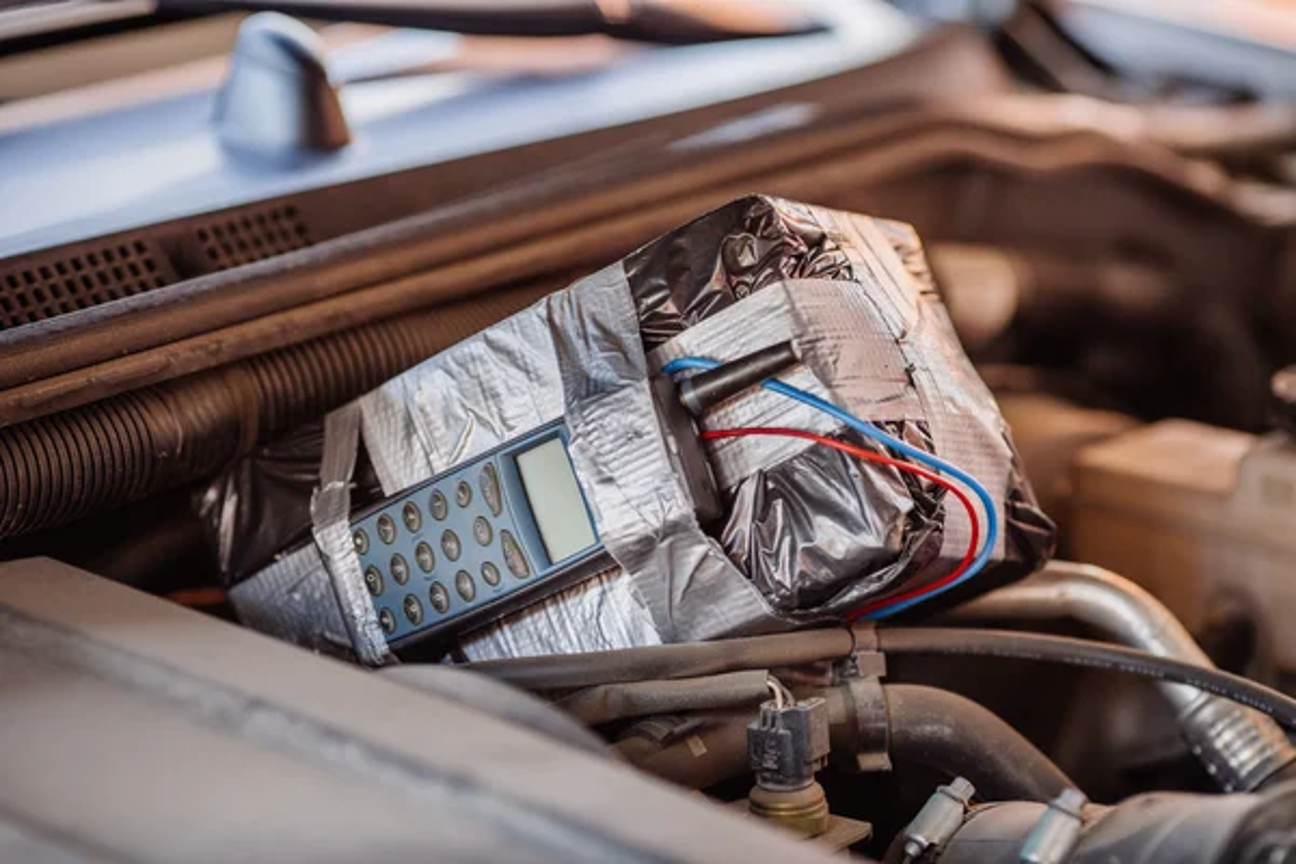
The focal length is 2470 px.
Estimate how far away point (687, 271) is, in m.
0.924
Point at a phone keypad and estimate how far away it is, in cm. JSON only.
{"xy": [441, 551], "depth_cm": 96.1}
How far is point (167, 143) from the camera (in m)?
1.187
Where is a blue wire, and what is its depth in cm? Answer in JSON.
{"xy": [886, 443], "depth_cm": 88.9}
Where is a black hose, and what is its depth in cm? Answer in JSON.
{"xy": [910, 741], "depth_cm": 95.7}
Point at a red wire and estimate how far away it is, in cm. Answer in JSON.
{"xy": [895, 465], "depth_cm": 88.8}
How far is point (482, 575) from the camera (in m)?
0.952
